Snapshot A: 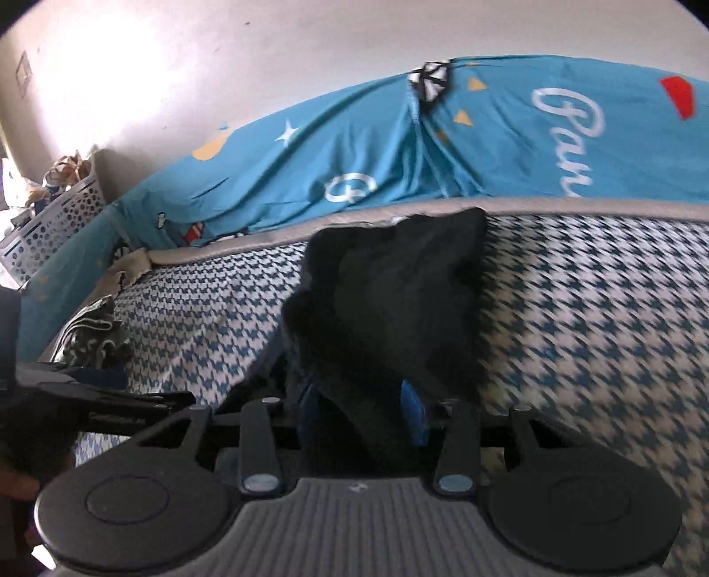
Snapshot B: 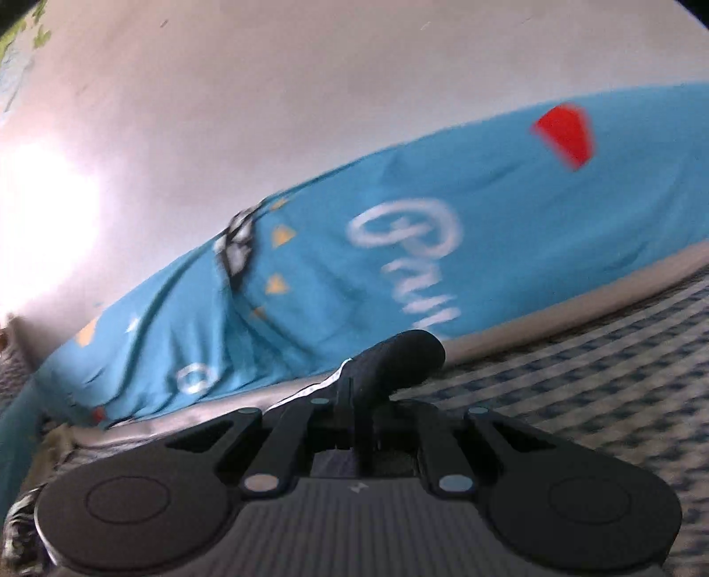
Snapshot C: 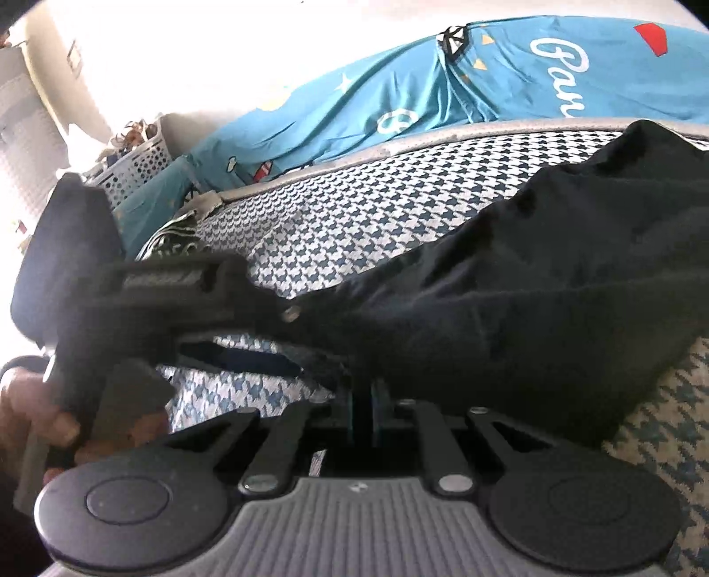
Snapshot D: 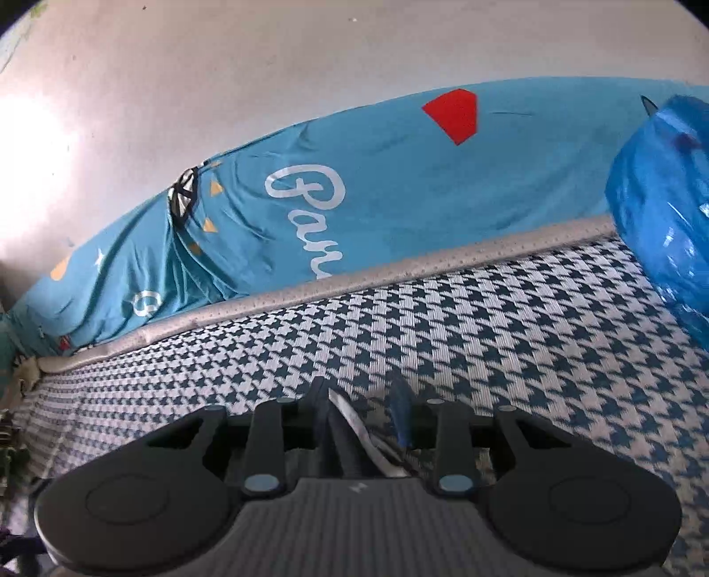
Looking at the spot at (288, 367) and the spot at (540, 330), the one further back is the spot at (288, 367).
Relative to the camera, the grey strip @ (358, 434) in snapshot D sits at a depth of 0.18 m.
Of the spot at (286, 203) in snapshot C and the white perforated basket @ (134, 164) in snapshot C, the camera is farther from the white perforated basket @ (134, 164) in snapshot C.
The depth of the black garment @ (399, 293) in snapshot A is 0.26 m.
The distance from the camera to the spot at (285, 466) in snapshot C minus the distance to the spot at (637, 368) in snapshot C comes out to -0.07 m.
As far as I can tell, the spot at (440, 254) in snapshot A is 0.27 m from the camera.
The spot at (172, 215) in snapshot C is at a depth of 0.71 m.
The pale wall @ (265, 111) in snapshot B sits 0.31 m from the camera.
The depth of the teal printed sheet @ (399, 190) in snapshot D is 0.32 m.
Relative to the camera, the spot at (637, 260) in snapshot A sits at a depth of 0.22 m.
